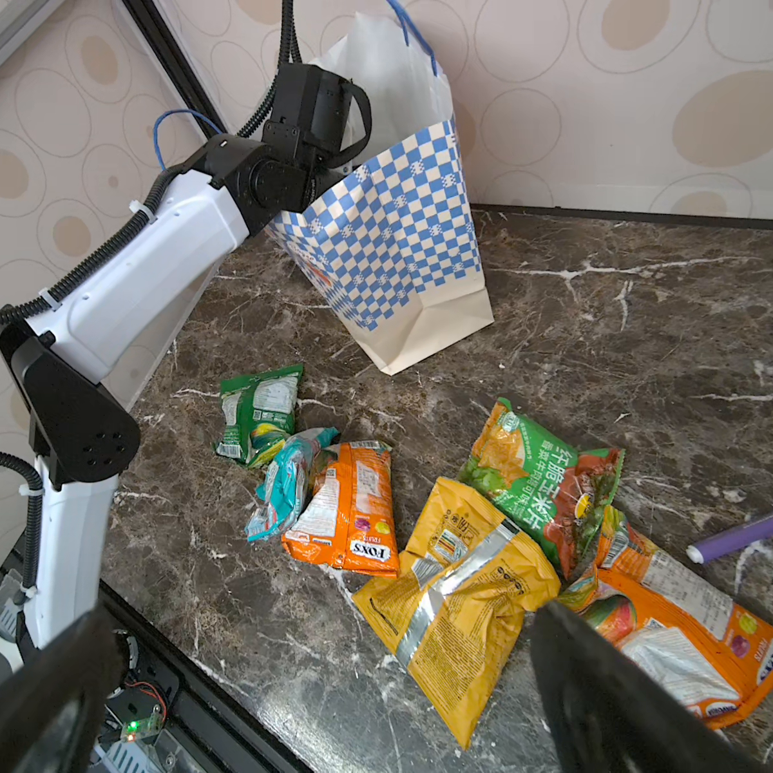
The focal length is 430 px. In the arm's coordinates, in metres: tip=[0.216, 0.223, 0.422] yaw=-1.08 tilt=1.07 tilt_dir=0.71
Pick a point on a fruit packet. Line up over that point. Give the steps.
Fruit packet: at (552, 484)
Going straight down, the gripper lands at: (479, 664)
Gap right in the picture ~ 0.093 m
Gap up in the picture ~ 0.143 m
Picture right, in the arm's axes = (cos(yaw), sin(yaw)) = (cos(-1.08), sin(-1.08)) = (0.471, -0.882)
Picture up, in the arm's axes = (-sin(yaw), cos(yaw)) = (0.882, 0.471)
Move = gap right * picture right + gap up * picture up = 0.093 * (0.471, -0.882) + 0.143 * (0.882, 0.471) = (0.170, -0.015) m
New position = tip + move = (0.216, 0.223) + (0.170, -0.015) = (0.386, 0.208) m
Distance to move = sqrt(0.170**2 + (-0.015)**2) = 0.171 m
Already lined up (within 0.02 m)? 0.171 >= 0.02, so no
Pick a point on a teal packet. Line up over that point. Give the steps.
Teal packet: at (290, 473)
Going straight down, the gripper lands at: (479, 664)
Gap right in the picture ~ -0.165 m
Gap up in the picture ~ 0.168 m
Picture right, in the arm's axes = (cos(yaw), sin(yaw)) = (cos(-1.08), sin(-1.08)) = (0.471, -0.882)
Picture up, in the arm's axes = (-sin(yaw), cos(yaw)) = (0.882, 0.471)
Move = gap right * picture right + gap up * picture up = -0.165 * (0.471, -0.882) + 0.168 * (0.882, 0.471) = (0.070, 0.225) m
New position = tip + move = (0.216, 0.223) + (0.070, 0.225) = (0.286, 0.448) m
Distance to move = sqrt(0.070**2 + 0.225**2) = 0.236 m
Already lined up (within 0.02 m)? 0.236 >= 0.02, so no
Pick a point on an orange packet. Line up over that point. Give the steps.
Orange packet: at (341, 535)
Going straight down, the gripper lands at: (479, 664)
Gap right in the picture ~ -0.124 m
Gap up in the picture ~ 0.113 m
Picture right, in the arm's axes = (cos(yaw), sin(yaw)) = (cos(-1.08), sin(-1.08)) = (0.471, -0.882)
Picture up, in the arm's axes = (-sin(yaw), cos(yaw)) = (0.882, 0.471)
Move = gap right * picture right + gap up * picture up = -0.124 * (0.471, -0.882) + 0.113 * (0.882, 0.471) = (0.041, 0.163) m
New position = tip + move = (0.216, 0.223) + (0.041, 0.163) = (0.257, 0.386) m
Distance to move = sqrt(0.041**2 + 0.163**2) = 0.168 m
Already lined up (within 0.02 m)? 0.168 >= 0.02, so no
